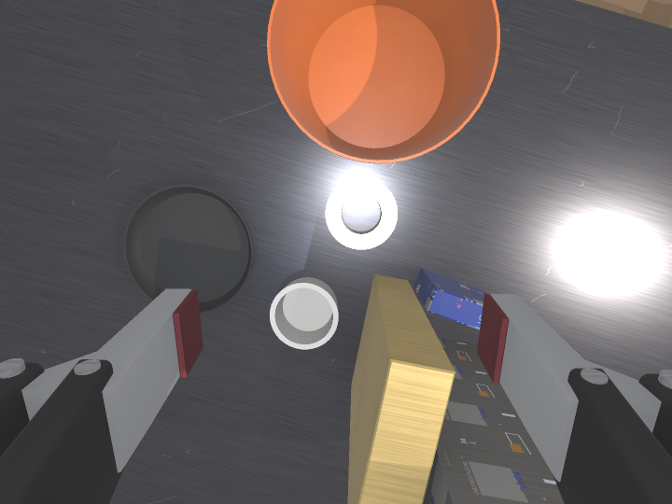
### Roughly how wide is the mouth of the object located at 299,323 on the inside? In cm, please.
4.7

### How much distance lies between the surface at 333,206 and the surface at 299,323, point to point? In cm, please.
10.8

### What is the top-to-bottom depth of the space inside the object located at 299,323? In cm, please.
2.7

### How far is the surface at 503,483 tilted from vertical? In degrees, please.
0

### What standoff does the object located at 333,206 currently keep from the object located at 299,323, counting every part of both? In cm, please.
3.7

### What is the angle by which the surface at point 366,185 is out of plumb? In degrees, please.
90

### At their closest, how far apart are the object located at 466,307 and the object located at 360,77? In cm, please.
8.8

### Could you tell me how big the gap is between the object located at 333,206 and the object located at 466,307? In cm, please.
4.0

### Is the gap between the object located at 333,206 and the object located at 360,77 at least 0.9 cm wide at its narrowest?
yes

